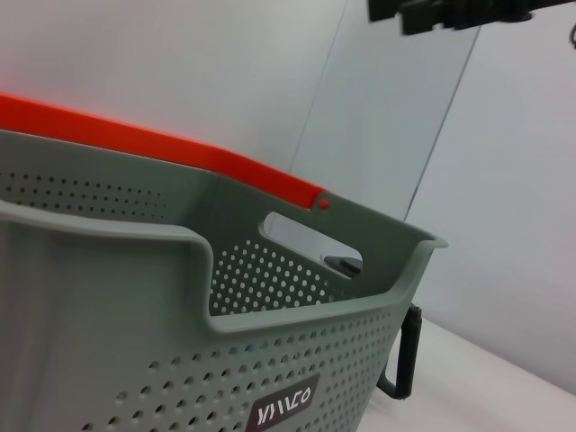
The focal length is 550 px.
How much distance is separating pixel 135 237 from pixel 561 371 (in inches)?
33.62

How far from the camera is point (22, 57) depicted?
372mm

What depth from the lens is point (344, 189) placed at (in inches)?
30.18

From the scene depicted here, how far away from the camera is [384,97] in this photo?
0.759 metres

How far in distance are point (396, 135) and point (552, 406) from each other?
0.428m

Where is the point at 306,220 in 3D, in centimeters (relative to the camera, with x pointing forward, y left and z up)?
(49.2, -2.2, -0.1)

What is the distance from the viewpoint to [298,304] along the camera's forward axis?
48.9cm

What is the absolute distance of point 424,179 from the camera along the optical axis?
37.74 inches

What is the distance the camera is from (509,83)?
888 millimetres

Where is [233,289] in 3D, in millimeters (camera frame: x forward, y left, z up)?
(523, 46, -67)

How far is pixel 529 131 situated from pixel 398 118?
226mm

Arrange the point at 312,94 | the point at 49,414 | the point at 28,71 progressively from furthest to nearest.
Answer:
1. the point at 312,94
2. the point at 28,71
3. the point at 49,414

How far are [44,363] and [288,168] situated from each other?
50.3 centimetres

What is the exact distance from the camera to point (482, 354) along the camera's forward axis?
0.847 m

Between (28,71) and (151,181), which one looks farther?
(151,181)

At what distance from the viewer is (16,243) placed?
0.145 meters

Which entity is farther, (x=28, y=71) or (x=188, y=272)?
(x=28, y=71)

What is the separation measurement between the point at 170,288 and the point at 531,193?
0.807 metres

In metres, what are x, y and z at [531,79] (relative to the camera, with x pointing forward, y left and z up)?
(0.871, -0.392, 0.220)

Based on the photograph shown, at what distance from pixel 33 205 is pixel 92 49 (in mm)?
124

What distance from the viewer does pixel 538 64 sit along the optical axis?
86.6 cm

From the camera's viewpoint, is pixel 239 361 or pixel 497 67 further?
pixel 497 67

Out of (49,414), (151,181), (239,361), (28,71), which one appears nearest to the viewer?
(49,414)
